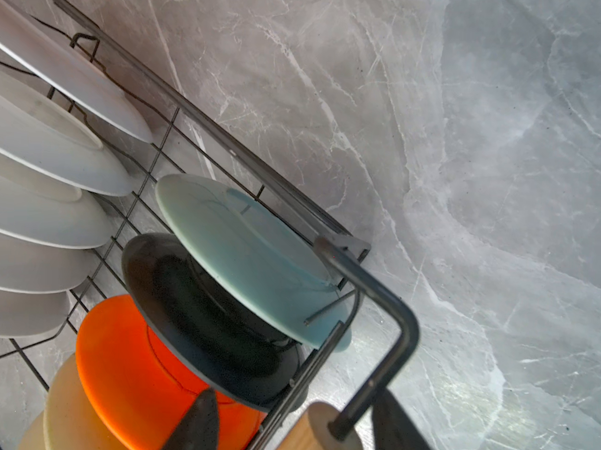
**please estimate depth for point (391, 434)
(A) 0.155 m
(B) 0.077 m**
B

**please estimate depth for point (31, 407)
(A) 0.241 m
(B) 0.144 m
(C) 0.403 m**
C

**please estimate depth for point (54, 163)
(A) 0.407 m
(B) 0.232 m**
B

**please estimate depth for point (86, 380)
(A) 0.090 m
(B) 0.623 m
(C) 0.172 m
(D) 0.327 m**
C

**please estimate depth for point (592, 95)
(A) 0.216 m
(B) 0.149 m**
A

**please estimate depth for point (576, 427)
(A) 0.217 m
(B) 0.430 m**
A

